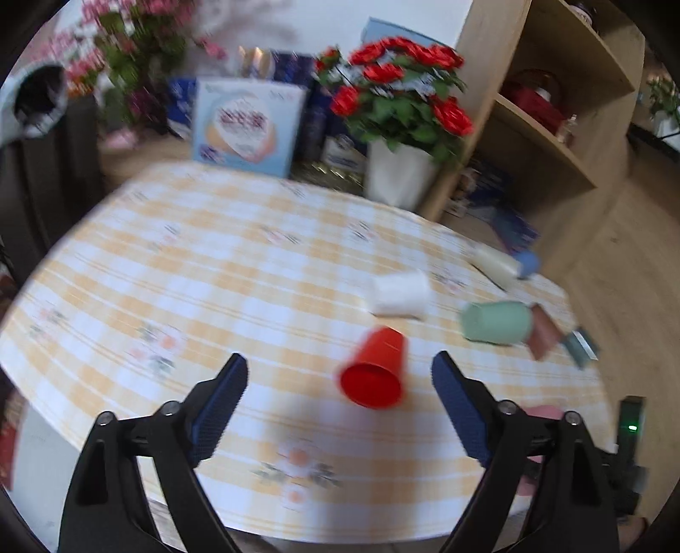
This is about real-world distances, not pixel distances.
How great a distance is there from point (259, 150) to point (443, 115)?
1.419 feet

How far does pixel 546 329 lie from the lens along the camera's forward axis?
34.4cm

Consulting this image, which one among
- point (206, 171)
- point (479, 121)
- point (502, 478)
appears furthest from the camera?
point (206, 171)

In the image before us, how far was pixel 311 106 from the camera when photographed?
597 millimetres

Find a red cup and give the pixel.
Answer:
[374, 370]

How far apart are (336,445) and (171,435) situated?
0.193 metres

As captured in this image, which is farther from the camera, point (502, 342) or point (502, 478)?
point (502, 342)

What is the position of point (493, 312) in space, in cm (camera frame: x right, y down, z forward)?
(22.2, 4.3, 32.7)

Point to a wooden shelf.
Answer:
[595, 113]

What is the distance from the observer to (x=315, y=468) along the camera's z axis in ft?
0.616

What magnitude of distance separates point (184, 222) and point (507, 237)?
89.1 cm

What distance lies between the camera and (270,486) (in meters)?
0.165

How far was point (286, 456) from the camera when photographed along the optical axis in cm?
18.9

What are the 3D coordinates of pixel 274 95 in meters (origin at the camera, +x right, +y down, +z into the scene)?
(-0.144, -0.421, 0.467)

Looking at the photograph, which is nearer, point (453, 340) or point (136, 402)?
point (136, 402)

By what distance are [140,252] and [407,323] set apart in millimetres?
393

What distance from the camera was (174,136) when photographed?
2.280ft

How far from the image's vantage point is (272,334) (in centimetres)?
27.5

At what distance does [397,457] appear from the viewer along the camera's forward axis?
211 mm

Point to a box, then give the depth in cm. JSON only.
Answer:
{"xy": [249, 126], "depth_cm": 51.8}
